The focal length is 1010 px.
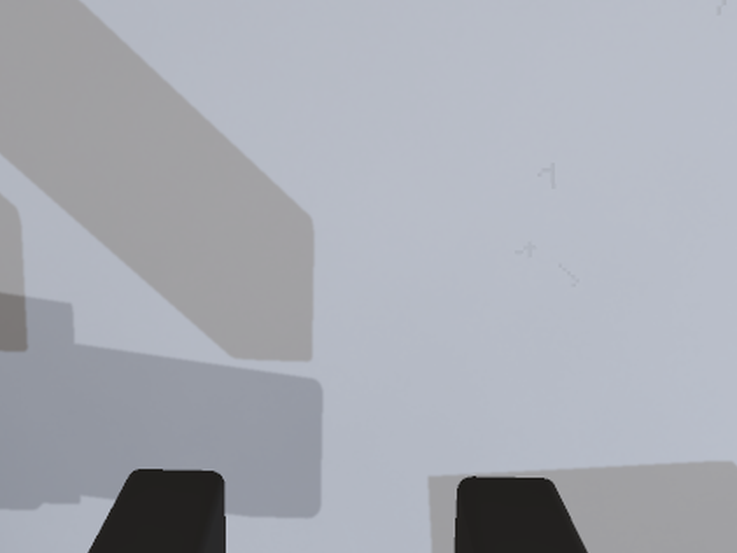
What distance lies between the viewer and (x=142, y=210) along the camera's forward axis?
126 millimetres

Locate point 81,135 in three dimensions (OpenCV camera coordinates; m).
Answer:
(-0.036, -0.018, 0.124)

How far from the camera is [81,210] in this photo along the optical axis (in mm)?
126

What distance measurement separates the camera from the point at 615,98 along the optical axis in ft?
0.407

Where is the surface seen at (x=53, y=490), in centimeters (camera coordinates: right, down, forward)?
(-4.3, 2.9, 13.4)

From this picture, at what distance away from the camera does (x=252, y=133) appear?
0.409ft

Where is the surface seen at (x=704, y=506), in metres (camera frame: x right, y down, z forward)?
(0.045, 0.031, 0.136)

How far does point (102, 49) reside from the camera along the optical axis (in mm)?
122

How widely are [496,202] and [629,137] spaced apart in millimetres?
18

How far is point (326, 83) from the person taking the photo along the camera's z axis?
0.123 m

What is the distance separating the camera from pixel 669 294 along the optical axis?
129 millimetres

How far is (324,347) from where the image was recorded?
0.130 m

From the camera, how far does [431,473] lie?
0.134 m
